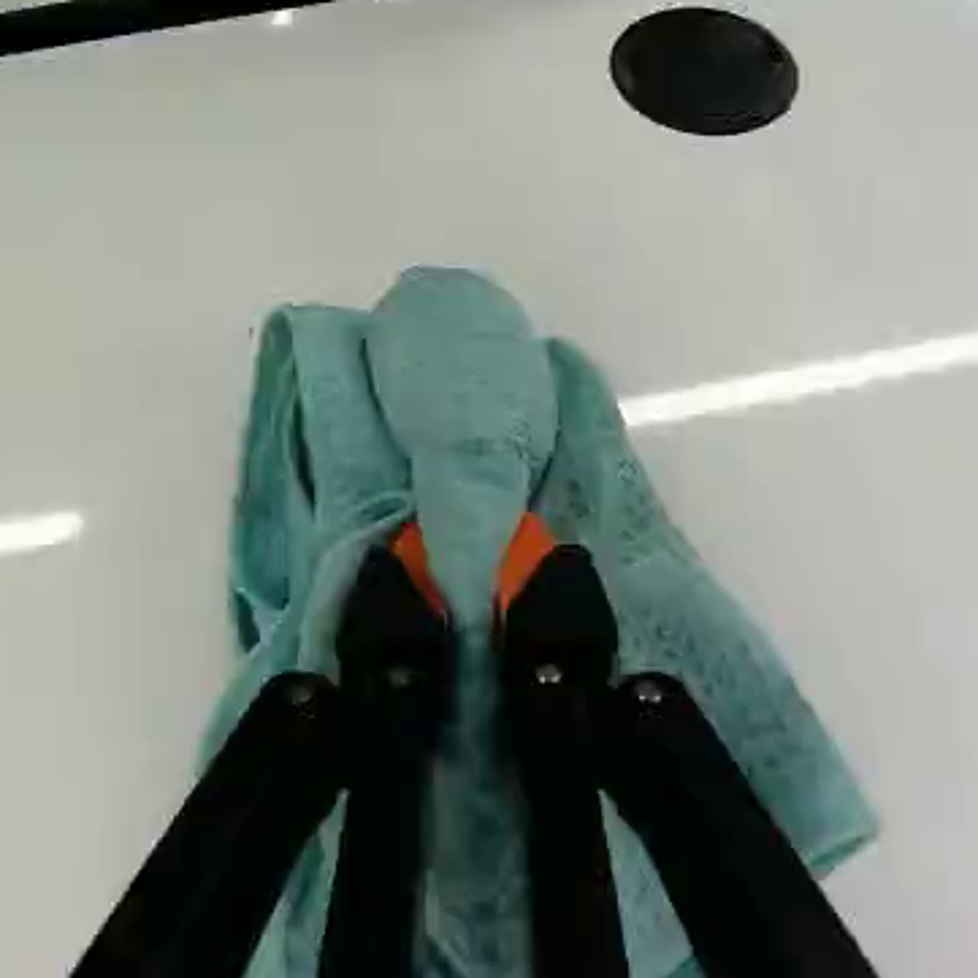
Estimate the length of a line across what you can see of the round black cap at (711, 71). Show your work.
Physical span: about 9.1 cm
Edges: (610, 71), (797, 71)
Span in pixels = 797 - 610 = 187 px
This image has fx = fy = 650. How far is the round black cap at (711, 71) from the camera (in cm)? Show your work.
Distance = focal length * physical span / span in pixels = 650 * 9.1 / 187 = 31.6 cm
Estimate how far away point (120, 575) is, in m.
0.216
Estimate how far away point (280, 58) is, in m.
0.320
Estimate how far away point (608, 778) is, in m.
0.120
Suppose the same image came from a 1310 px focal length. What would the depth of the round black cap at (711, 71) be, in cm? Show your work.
Distance = focal length * physical span / span in pixels = 1310 * 9.1 / 187 = 63.7 cm
